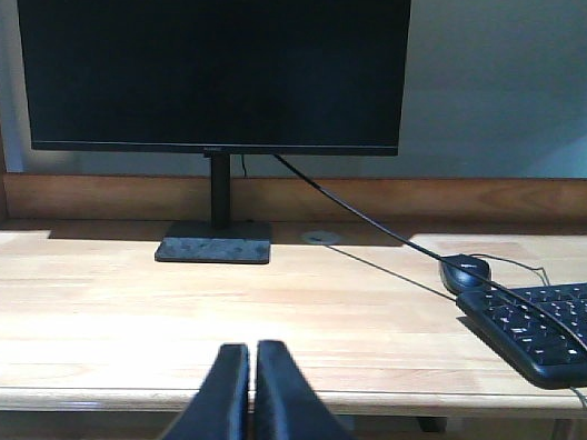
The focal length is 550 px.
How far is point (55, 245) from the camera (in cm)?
87.2
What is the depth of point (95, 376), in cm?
53.8
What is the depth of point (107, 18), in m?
0.775
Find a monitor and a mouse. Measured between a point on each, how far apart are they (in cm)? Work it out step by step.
Monitor: at (212, 73), depth ≈ 80.3 cm
Mouse: at (464, 271), depth ≈ 72.0 cm
Gap across the image ≈ 43.8 cm
Depth gap = 80.3 - 72.0 = 8.3 cm
Distance = sqrt(gap across the image^2 + depth gap^2) = sqrt(43.8^2 + 8.3^2) = 44.6 cm
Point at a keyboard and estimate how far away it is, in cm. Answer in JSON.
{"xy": [551, 329], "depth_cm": 59.3}
